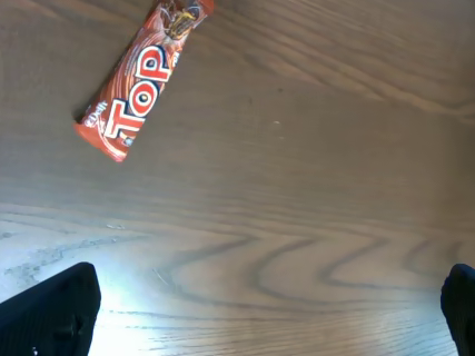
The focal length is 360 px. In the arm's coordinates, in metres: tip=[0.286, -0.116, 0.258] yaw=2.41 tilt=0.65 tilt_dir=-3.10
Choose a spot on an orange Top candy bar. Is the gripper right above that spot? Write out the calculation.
Orange Top candy bar: pixel (115, 116)
Where the gripper would land: (128, 187)
Offset right in the image ≈ -0.014 m
Offset up in the image ≈ 0.062 m
Image right, in the arm's axes = (cos(yaw), sin(yaw)) = (cos(2.41), sin(2.41)) = (-0.744, 0.668)
Image up, in the arm's axes = (-sin(yaw), cos(yaw)) = (-0.668, -0.744)
Move = offset right * image right + offset up * image up = -0.014 * (-0.744, 0.668) + 0.062 * (-0.668, -0.744) = (-0.031, -0.055) m
Target = tip + move = (0.286, -0.116) + (-0.031, -0.055) = (0.255, -0.171) m
Distance to move = sqrt((-0.031)^2 + (-0.055)^2) = 0.063 m
Lined up (within 0.02 m)? 0.063 >= 0.02, so no
